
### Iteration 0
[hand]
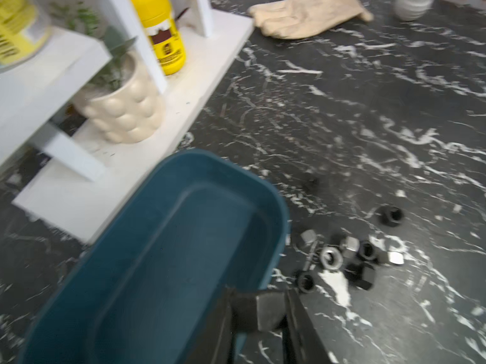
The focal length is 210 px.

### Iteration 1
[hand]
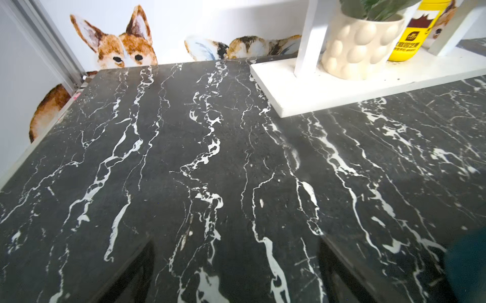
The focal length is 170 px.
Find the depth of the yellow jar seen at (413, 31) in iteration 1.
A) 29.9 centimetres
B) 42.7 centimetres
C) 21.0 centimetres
A) 29.9 centimetres
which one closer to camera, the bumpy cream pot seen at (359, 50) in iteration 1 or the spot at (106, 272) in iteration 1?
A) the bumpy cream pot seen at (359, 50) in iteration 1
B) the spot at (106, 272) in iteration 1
B) the spot at (106, 272) in iteration 1
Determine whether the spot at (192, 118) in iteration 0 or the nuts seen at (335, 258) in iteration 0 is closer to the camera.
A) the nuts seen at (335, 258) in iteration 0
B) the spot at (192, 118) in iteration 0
A) the nuts seen at (335, 258) in iteration 0
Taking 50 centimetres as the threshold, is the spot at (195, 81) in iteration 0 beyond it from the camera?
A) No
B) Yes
A) No
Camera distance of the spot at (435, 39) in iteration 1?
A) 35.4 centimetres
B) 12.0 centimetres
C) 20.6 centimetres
A) 35.4 centimetres
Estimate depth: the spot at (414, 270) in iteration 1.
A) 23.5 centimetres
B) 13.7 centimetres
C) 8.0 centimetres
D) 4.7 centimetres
B) 13.7 centimetres
